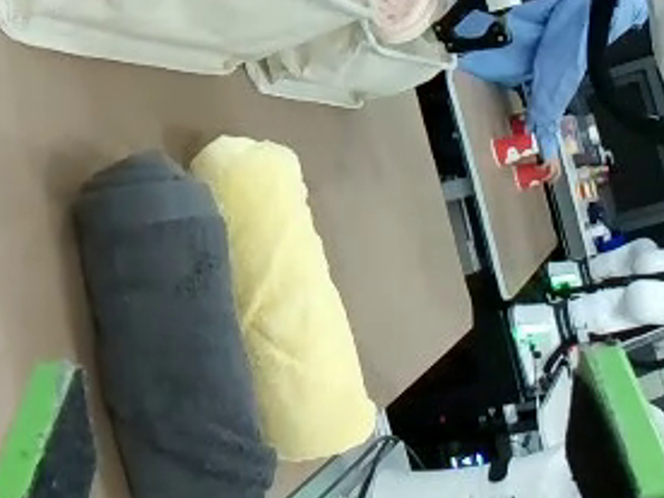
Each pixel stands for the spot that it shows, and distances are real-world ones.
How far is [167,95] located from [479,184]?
1565 millimetres

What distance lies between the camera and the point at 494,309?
204.6cm

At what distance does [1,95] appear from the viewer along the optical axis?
0.428 metres

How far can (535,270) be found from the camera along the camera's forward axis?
2.476 metres

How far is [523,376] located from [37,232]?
1.747m

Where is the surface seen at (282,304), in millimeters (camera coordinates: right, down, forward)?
(-32, 36, 568)

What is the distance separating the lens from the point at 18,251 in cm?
42.1

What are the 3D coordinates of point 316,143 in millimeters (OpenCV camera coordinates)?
(-15, -101, 837)

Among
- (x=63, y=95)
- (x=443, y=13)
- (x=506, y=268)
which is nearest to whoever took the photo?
(x=63, y=95)

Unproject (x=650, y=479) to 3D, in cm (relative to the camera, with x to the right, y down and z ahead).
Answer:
(4.3, 3.2, 11.0)

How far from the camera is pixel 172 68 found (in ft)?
1.985

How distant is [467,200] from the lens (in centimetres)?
210.6

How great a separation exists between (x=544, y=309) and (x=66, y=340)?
1.898 m

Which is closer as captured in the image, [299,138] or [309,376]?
[309,376]

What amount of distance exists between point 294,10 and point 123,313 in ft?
0.759

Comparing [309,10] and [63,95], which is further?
[309,10]

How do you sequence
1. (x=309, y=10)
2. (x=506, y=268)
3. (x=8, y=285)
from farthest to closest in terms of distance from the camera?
1. (x=506, y=268)
2. (x=309, y=10)
3. (x=8, y=285)

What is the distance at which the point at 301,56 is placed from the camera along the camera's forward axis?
72.2cm

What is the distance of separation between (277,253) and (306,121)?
286 millimetres

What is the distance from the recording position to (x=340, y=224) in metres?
0.841

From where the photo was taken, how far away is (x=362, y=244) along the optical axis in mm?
887

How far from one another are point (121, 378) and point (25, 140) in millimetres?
136

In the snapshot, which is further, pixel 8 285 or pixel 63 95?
pixel 63 95
